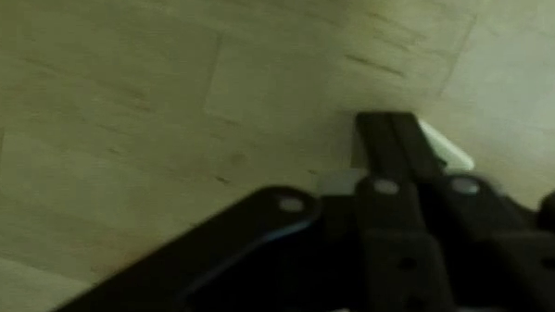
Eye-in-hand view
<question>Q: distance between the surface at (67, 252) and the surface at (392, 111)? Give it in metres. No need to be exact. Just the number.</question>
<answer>0.11</answer>
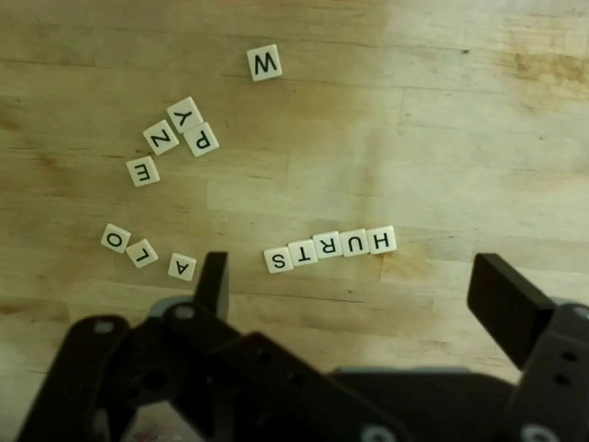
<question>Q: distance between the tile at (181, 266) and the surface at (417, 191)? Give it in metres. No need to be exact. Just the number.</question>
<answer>0.18</answer>
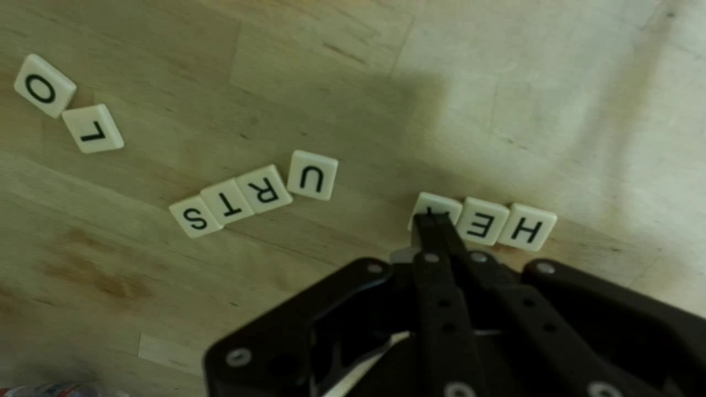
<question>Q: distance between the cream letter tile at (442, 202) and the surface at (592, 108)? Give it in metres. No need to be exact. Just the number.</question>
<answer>0.06</answer>
